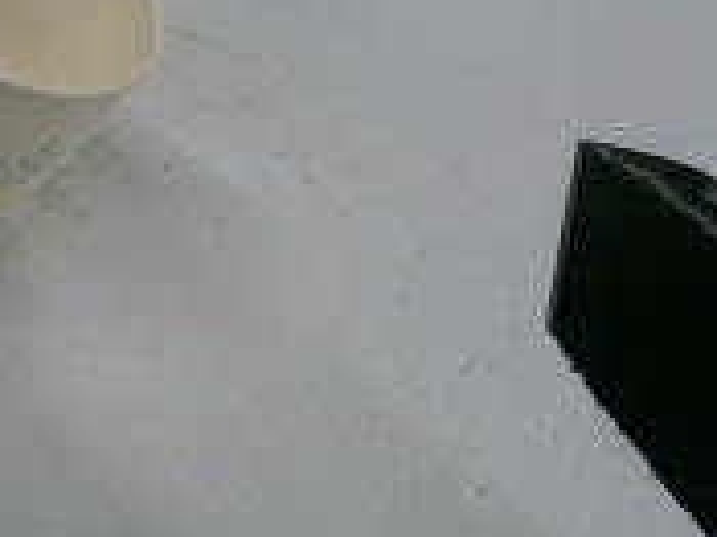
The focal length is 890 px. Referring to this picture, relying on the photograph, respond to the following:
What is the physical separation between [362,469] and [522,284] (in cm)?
7.6

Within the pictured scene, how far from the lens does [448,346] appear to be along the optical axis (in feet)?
0.761

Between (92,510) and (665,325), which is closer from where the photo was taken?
(665,325)

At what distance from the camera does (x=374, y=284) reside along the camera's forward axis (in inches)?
9.63

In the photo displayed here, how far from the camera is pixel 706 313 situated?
0.094 metres

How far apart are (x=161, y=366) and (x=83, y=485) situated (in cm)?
3.7

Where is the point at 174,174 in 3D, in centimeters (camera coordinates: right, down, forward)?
(-5.7, -2.9, 26.9)

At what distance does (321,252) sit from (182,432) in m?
0.071

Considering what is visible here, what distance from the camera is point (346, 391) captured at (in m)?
0.218

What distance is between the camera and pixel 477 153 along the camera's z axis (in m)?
0.292

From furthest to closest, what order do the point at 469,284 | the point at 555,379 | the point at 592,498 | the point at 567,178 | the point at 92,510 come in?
the point at 567,178 > the point at 469,284 > the point at 555,379 > the point at 592,498 > the point at 92,510

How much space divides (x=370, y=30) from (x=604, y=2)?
9.7 cm

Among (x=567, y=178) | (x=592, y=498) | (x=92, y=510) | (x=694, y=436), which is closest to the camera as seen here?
(x=694, y=436)

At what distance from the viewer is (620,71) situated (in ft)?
1.097

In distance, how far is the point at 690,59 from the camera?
1.135 ft

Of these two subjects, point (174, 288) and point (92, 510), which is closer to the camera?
point (92, 510)

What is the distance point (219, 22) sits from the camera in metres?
0.338

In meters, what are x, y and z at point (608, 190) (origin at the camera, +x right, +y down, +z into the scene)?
(0.028, -0.009, 0.109)

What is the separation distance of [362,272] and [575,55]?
14.4 cm

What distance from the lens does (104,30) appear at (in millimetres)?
221

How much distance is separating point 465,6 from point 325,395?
0.666 ft

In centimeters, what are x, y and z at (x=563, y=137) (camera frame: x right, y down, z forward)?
(6.3, -4.2, 30.2)

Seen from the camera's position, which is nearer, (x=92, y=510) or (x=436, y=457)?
(x=92, y=510)
